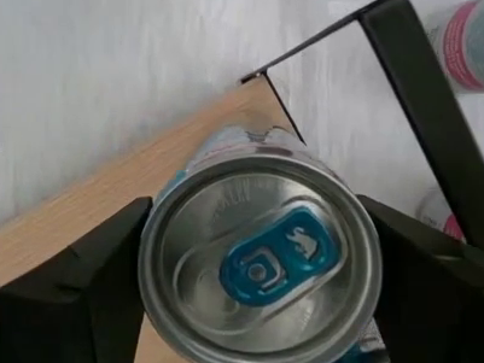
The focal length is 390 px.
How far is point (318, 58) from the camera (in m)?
0.249
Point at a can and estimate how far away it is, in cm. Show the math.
Position in the image: (258, 263)
Edge pixels: (172, 183), (345, 349)
Apparent size = sqrt((345 - 172)^2 + (349 - 183)^2) = 240 px
True size ≈ 4.6 cm
Distance from the camera = focal length * true size / apparent size = 390 * 4.6 / 240 = 7.5 cm
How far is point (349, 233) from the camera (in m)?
0.076
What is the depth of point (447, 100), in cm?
7.8
